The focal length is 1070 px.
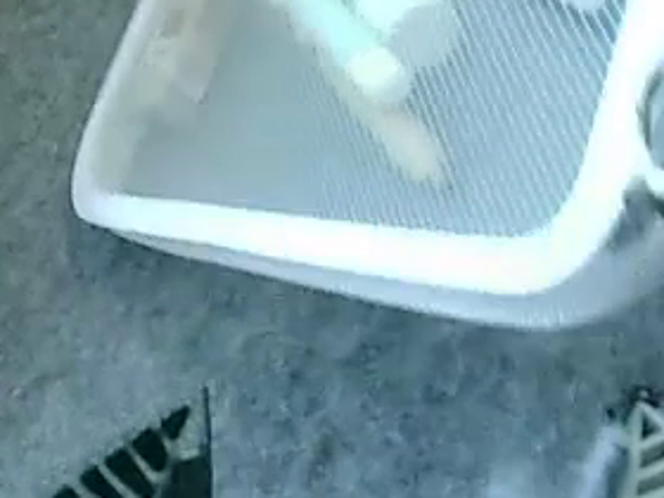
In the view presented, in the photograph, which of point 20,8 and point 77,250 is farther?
point 20,8

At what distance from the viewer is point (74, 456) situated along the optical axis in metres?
0.326

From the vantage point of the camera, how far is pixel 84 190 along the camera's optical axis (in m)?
0.348

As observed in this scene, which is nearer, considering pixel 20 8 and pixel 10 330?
pixel 10 330

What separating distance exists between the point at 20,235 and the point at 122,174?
4.6cm

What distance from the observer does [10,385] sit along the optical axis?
344mm

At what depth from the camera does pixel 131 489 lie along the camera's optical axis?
0.370ft

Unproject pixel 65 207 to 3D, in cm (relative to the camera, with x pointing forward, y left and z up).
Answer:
(36.2, 9.2, 1.4)

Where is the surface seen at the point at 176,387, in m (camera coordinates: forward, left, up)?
(0.321, 0.047, -0.042)

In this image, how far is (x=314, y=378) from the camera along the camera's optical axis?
305mm

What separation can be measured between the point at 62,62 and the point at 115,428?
0.142 metres

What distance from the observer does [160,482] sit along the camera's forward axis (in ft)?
0.372

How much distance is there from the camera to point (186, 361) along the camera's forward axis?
32.3cm

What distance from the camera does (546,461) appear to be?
0.902 feet

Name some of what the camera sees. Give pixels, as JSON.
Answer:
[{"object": "mesh pouch", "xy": [318, 245]}]

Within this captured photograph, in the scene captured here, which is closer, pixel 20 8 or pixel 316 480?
pixel 316 480

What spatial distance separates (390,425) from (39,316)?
130 mm

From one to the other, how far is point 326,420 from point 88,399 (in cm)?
8.1
